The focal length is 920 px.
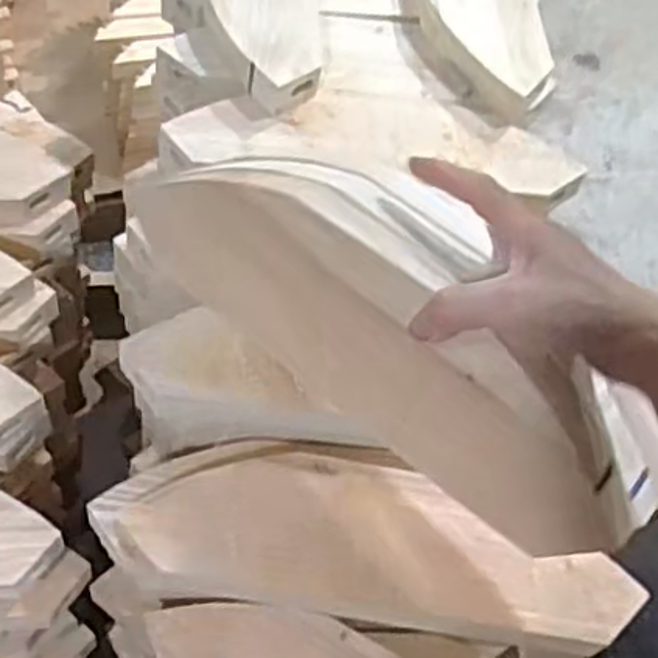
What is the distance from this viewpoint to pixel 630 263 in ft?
5.359

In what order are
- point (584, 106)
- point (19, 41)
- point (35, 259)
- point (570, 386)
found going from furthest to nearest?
point (584, 106) > point (19, 41) > point (35, 259) > point (570, 386)

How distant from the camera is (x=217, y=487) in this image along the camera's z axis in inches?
22.84

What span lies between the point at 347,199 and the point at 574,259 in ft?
0.413

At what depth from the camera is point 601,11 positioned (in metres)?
2.010

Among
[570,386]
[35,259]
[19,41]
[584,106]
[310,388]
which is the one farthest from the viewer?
[584,106]

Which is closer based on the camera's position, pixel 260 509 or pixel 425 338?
pixel 425 338

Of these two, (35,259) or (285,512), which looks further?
(35,259)

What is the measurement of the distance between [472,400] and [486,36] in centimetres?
42.1

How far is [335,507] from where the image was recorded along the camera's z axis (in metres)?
0.586

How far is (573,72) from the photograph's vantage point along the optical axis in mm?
1871

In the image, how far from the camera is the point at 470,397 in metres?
0.467

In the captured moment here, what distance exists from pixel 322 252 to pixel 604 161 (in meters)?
1.387

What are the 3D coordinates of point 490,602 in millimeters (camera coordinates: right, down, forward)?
(99, 168, 573)

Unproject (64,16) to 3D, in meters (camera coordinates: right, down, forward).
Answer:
(-0.462, -0.546, 1.591)

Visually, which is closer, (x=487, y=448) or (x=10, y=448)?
(x=487, y=448)

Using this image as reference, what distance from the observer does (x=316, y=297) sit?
515 millimetres

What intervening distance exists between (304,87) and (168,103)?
124 millimetres

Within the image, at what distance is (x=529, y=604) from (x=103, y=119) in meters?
1.156

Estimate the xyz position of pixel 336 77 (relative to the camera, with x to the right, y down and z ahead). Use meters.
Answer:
(0.006, -0.207, 0.767)

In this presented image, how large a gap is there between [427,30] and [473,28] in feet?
0.148

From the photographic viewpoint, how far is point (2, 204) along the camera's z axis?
2.376ft

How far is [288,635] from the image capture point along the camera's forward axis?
620mm
